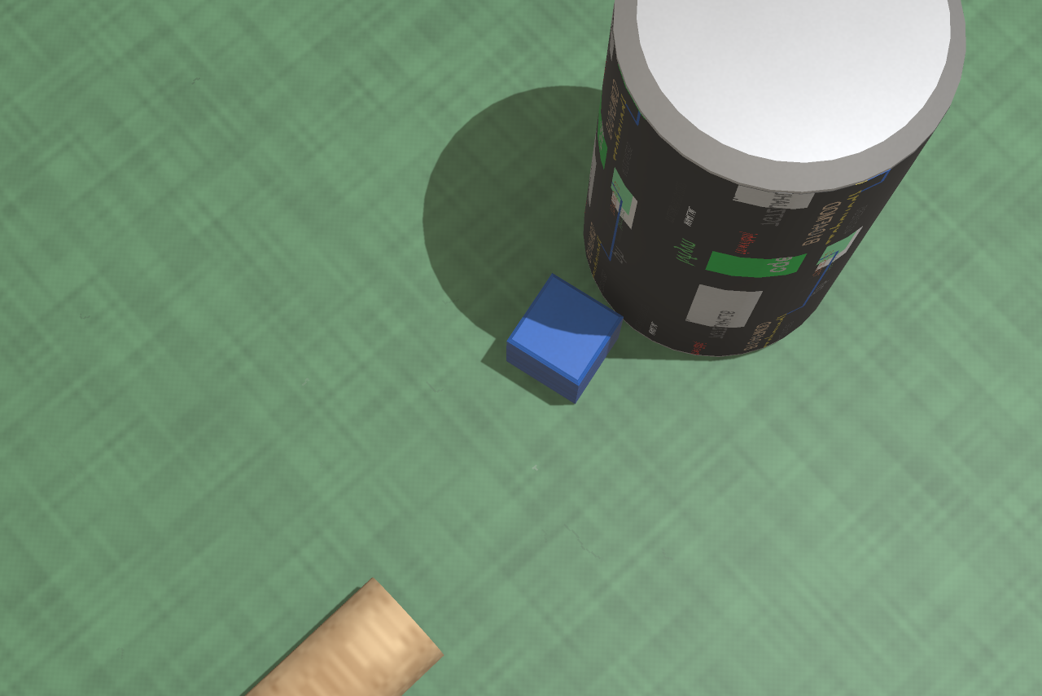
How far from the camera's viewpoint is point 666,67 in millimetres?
282

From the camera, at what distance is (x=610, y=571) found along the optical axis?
1.243ft

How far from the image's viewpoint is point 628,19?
0.938ft

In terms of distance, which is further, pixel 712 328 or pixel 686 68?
pixel 712 328

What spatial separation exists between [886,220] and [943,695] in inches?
4.78

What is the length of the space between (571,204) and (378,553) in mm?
104

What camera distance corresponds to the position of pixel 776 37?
284mm

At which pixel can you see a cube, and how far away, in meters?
(563, 338), 0.373 meters

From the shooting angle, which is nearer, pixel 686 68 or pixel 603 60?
pixel 686 68

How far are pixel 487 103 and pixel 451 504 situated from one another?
0.108 meters

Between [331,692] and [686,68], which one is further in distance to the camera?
[331,692]

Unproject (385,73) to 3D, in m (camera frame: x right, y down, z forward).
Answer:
(-0.036, -0.073, 0.414)

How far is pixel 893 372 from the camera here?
39.3 centimetres

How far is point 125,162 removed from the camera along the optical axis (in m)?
0.406

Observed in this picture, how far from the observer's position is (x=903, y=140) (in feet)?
0.919

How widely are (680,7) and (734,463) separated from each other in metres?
0.139

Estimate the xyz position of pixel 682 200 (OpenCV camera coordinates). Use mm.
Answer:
(31, -29, 300)

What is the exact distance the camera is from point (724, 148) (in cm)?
27.8
